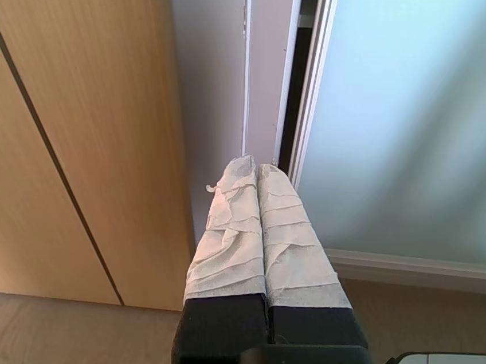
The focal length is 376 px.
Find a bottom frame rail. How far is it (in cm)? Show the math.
Pixel: (451, 270)
Edges: (453, 291), (456, 263)
Size in the image = √((456 - 453)² + (291 - 263)²) = 28 px
Real size ≈ 6.0 cm
Distance from the camera = focal length · real size / size in the image = 376 · 6.0 / 28 = 80.6 cm
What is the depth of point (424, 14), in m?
0.427
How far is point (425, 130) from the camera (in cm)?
54.9
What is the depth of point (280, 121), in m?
0.539
